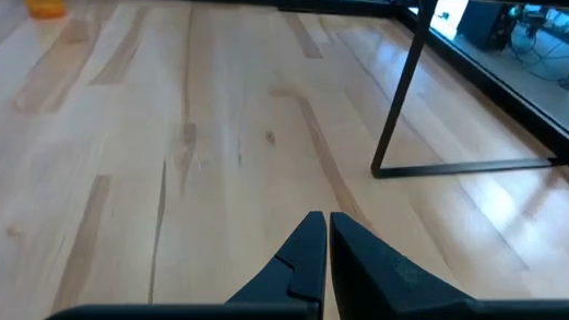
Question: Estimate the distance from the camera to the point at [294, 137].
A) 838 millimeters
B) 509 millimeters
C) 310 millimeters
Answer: C)

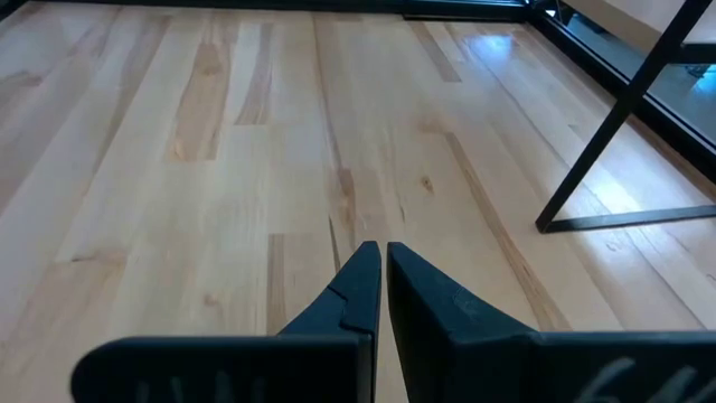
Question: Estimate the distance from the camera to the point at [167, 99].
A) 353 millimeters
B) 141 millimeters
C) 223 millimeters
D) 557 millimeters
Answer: A)

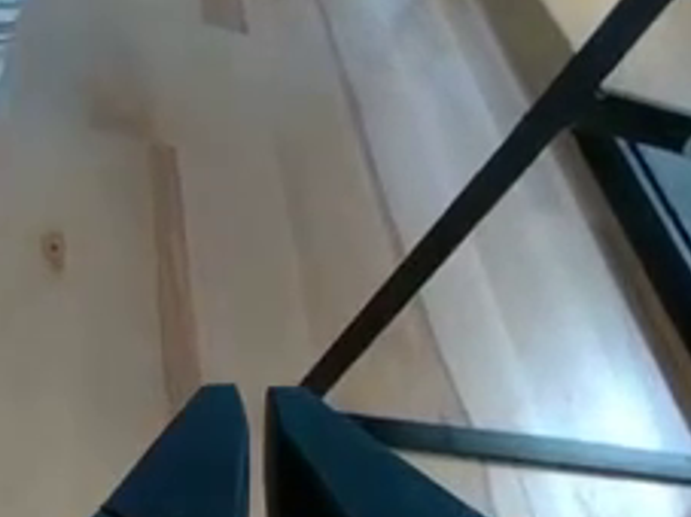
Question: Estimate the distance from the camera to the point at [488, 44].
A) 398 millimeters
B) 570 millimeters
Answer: B)

